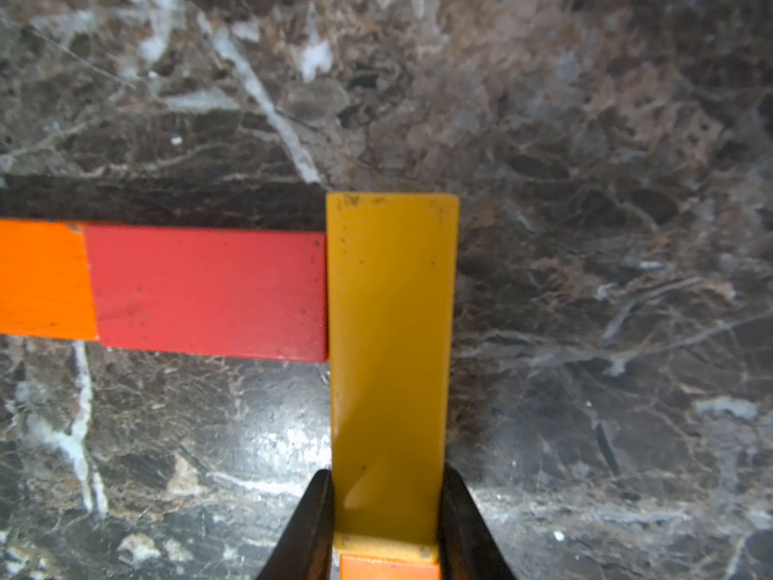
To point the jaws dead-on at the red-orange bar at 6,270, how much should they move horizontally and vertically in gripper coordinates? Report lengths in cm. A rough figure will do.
Left: 10 cm / up: 6 cm.
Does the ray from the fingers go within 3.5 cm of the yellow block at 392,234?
No
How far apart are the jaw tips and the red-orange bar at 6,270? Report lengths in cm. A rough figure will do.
Approximately 11 cm.
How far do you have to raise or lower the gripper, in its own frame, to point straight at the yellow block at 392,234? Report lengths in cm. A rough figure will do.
Up: 7 cm.
